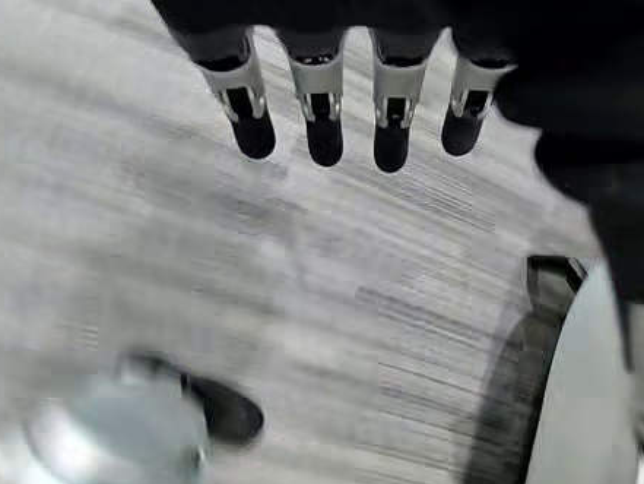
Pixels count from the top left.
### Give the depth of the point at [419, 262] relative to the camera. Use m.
0.64

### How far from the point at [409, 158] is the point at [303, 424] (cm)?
40

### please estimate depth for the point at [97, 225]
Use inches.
22

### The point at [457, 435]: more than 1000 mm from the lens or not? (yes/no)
No

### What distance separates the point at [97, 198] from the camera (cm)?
57

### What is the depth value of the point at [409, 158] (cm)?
67

